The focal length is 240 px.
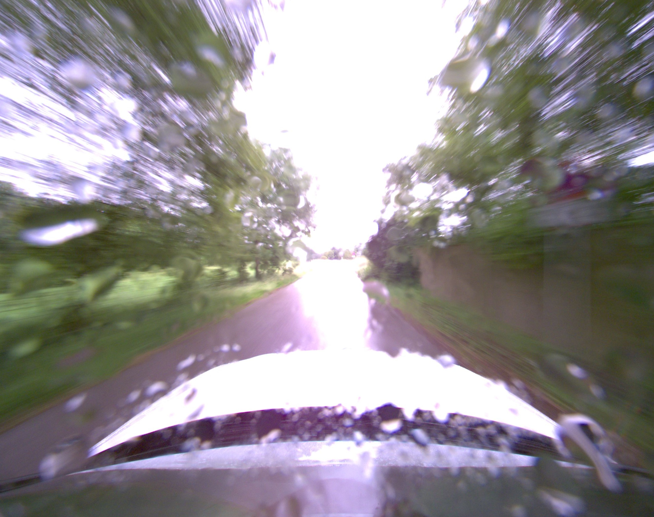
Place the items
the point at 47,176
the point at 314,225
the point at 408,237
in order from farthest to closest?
the point at 314,225 → the point at 408,237 → the point at 47,176

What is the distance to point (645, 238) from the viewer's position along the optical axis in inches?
110

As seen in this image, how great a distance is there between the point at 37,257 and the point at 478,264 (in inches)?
479

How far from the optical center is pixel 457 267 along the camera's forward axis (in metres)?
7.66

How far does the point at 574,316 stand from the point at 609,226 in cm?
141

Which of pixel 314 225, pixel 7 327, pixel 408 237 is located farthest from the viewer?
pixel 314 225

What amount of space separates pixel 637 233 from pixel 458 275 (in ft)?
16.2

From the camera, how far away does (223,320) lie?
258 inches

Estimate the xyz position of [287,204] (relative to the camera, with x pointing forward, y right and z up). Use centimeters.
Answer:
(1567, -282, 333)

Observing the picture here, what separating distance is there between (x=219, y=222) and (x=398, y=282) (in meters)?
7.94

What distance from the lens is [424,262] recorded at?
34.3 ft

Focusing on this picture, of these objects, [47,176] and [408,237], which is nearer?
[47,176]

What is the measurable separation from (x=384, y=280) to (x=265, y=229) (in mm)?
9877

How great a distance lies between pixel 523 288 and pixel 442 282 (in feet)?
12.5

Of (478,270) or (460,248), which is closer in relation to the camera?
(478,270)

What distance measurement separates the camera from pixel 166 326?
5230 mm

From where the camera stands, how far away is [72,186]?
5.64 metres

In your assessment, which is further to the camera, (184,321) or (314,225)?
(314,225)

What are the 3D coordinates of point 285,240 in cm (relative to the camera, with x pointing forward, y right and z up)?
(1993, -376, 134)

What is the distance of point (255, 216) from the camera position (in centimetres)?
1449

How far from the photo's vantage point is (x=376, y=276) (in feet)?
50.5

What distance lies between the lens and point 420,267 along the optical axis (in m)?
10.9

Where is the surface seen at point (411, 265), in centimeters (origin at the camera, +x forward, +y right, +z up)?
(1111, 361, -39)
